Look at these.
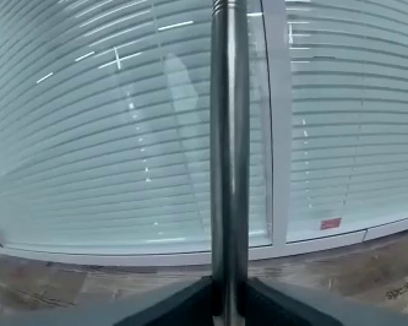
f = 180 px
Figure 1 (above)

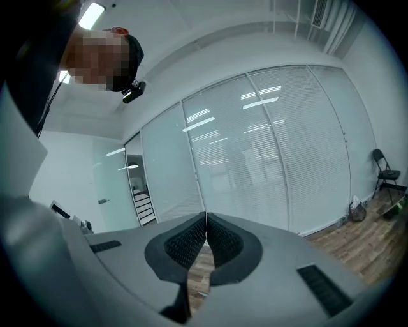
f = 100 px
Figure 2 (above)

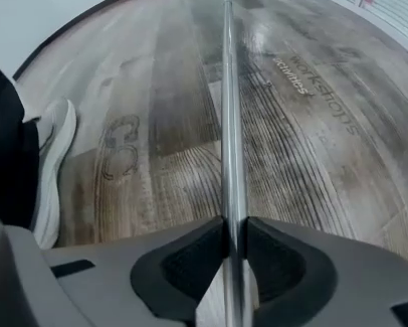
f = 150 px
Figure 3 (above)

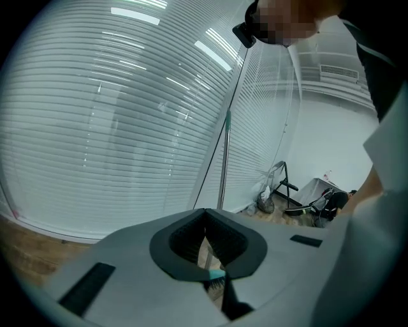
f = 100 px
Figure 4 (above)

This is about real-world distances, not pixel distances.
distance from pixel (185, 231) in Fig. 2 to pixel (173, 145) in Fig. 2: 148.5 cm.
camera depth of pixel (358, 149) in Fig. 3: 12.8 cm.
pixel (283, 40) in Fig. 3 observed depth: 22.9 cm.
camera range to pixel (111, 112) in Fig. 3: 25.1 cm.
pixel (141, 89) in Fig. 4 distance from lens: 20.3 cm.
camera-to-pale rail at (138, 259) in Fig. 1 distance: 38.0 cm.
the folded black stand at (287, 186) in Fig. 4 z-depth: 145.5 cm.
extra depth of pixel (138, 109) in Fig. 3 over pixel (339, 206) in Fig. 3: 11.7 cm.
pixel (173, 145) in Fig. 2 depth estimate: 143.9 cm.
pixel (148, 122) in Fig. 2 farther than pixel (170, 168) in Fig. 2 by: 22.8 cm.
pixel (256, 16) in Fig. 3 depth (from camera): 29.7 cm.
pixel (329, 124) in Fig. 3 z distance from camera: 14.9 cm.
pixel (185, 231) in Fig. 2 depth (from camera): 7.5 cm.
